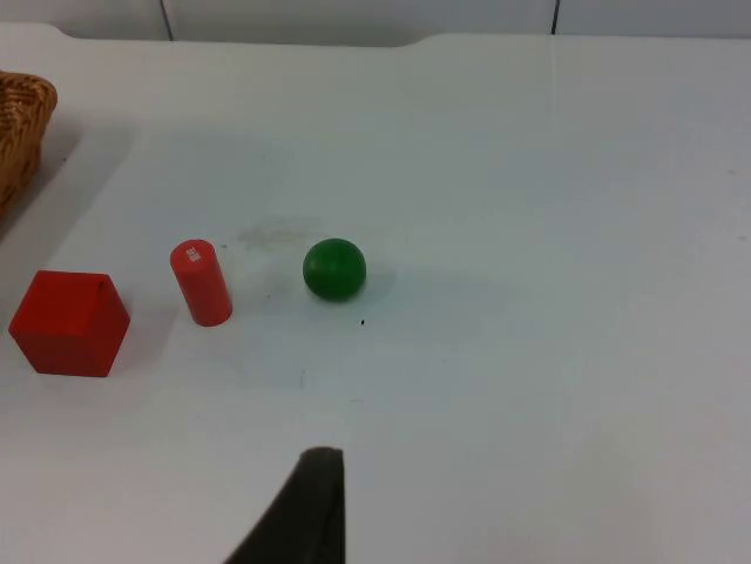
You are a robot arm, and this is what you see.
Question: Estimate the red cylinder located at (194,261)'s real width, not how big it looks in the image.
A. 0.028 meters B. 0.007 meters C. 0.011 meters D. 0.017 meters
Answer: A.

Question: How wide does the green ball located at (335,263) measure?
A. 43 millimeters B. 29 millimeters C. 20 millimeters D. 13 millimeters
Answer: A.

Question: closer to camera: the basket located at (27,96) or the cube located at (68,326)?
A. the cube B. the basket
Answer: A.

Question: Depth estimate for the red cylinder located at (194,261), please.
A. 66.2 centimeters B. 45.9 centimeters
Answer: B.

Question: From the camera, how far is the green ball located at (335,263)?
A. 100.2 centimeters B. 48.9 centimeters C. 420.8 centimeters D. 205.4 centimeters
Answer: B.

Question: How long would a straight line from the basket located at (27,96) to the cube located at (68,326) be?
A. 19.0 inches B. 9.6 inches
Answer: B.

